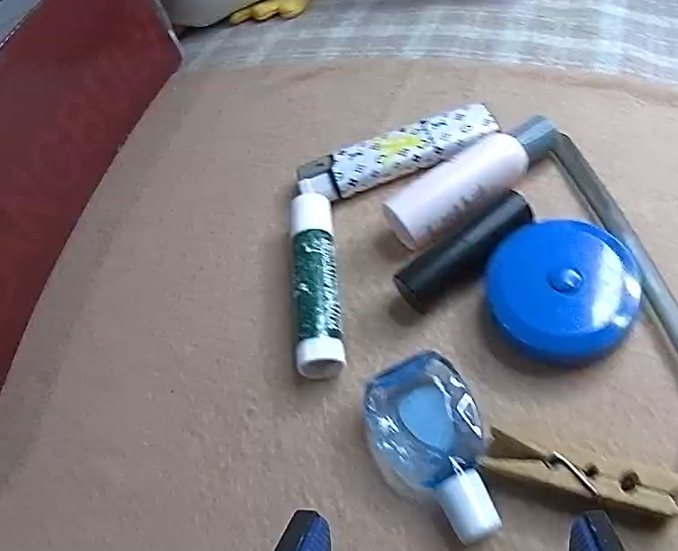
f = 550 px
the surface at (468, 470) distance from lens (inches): 5.6
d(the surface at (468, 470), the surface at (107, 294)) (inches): 7.1
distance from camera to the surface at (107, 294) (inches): 9.5
